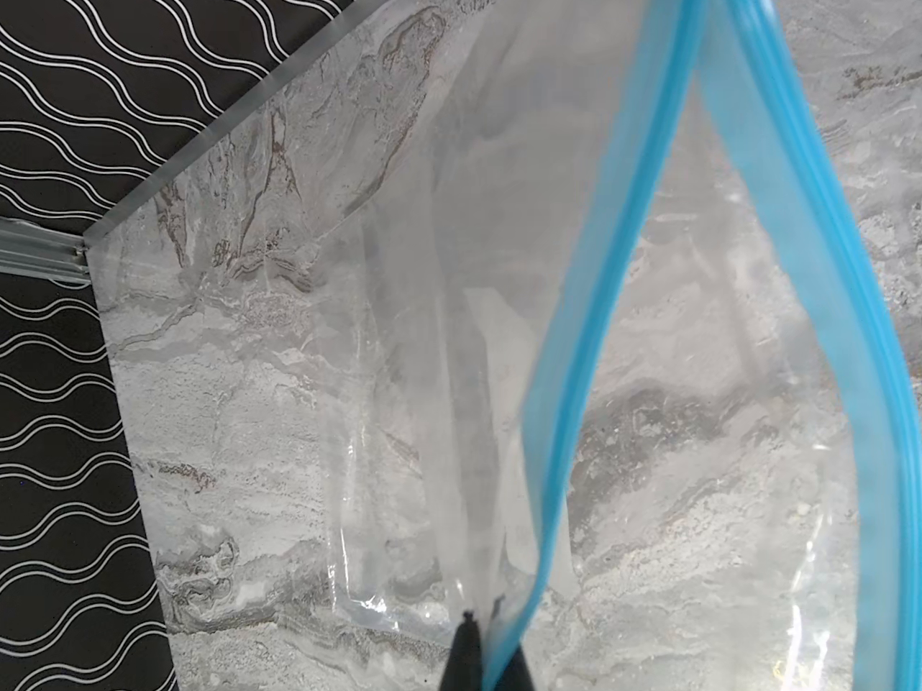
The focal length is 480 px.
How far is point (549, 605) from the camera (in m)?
0.296
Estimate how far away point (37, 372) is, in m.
0.468
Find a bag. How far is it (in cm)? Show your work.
Location: (703, 514)
Endpoints: (319, 403), (913, 403)
Size in pixels = 913 - 319 = 594 px
Actual size ~ 35.4 cm
Distance = focal length * actual size / size in pixels = 480 * 35.4 / 594 = 28.6 cm
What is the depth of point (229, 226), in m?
0.402
